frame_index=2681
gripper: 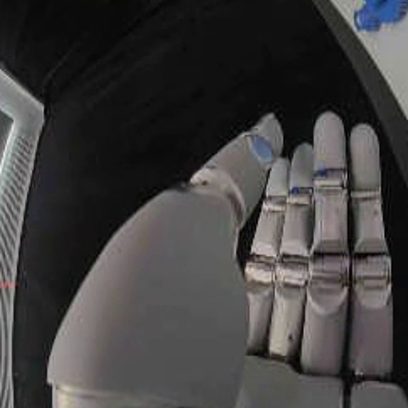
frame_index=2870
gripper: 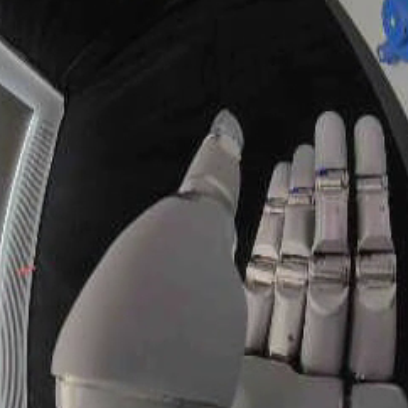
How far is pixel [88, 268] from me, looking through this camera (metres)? About 1.071 meters.
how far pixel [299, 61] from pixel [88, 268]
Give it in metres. 1.228 meters or so.
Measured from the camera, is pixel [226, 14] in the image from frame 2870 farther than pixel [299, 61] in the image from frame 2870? yes
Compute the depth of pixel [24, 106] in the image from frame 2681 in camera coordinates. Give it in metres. Its depth is about 1.610 meters.
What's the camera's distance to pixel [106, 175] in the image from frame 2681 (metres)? It's 1.054 meters away.
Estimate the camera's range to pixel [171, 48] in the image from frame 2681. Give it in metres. Roughly 1.090 meters from the viewpoint.
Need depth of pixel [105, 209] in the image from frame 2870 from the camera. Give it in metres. I'd estimate 1.118 meters.
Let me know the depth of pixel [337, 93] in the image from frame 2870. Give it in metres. Maybe 0.691 meters.
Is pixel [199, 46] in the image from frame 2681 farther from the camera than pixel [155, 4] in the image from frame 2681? no
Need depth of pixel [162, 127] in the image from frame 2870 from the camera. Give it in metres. Maybe 1.054 meters.
